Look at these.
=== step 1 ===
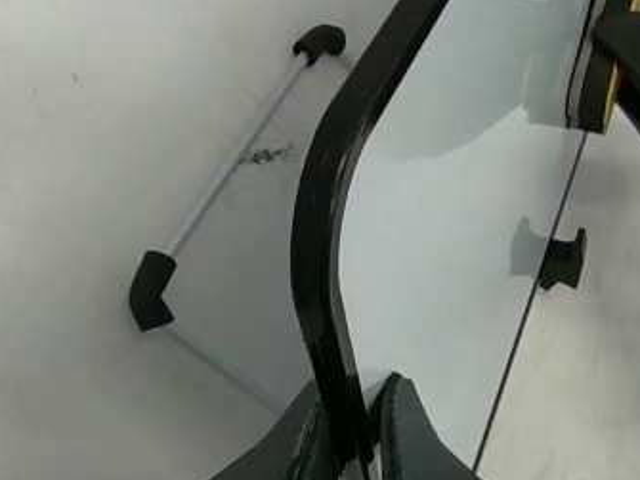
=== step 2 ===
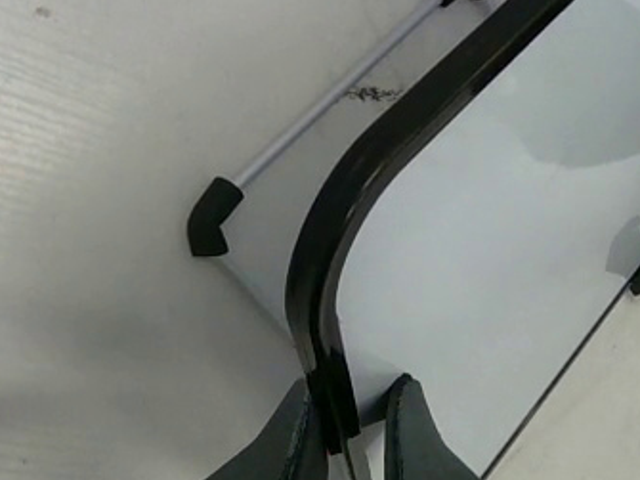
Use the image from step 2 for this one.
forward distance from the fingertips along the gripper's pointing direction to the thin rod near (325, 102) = 13.7 cm.
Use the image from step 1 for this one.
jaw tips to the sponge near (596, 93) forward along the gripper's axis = 18.1 cm.
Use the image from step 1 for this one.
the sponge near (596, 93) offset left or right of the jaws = Right: 8.7 cm.
